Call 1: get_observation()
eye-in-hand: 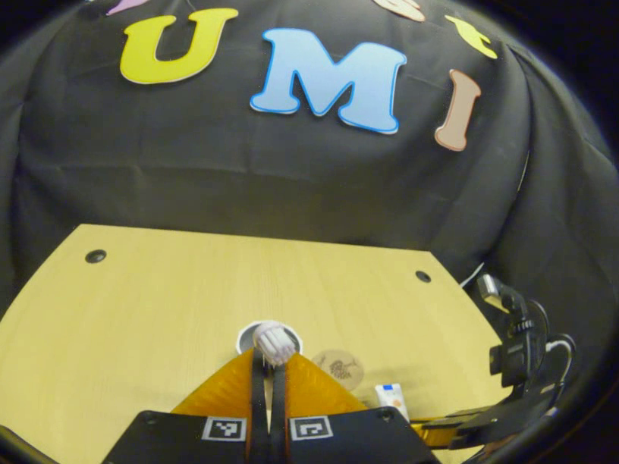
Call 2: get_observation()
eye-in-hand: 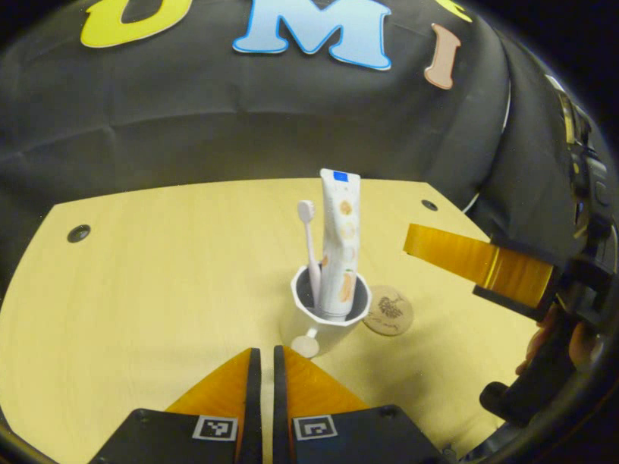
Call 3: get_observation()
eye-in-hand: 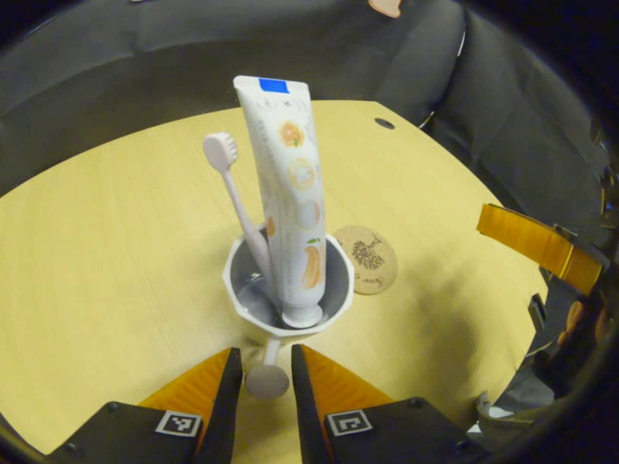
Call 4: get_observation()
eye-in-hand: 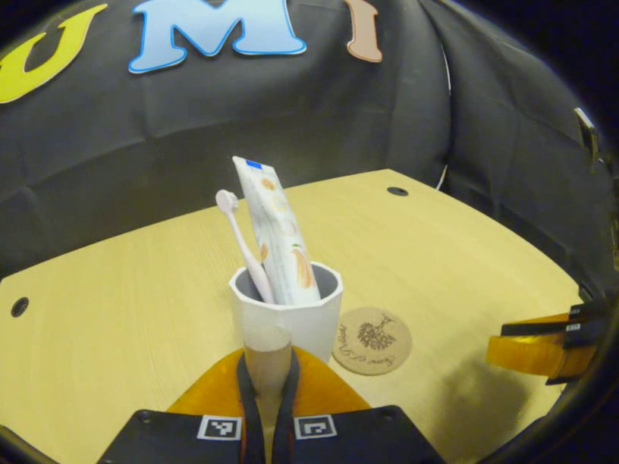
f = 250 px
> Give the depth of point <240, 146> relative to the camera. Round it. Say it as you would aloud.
fifty-three centimetres
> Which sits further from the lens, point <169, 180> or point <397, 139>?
point <397, 139>
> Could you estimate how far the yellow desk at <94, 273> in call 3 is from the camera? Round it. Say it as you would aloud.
eighteen centimetres
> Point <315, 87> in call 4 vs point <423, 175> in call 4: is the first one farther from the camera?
nope
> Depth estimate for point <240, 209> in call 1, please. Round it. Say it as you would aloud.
sixty-seven centimetres
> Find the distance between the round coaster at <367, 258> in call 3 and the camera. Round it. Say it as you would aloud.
twenty-eight centimetres
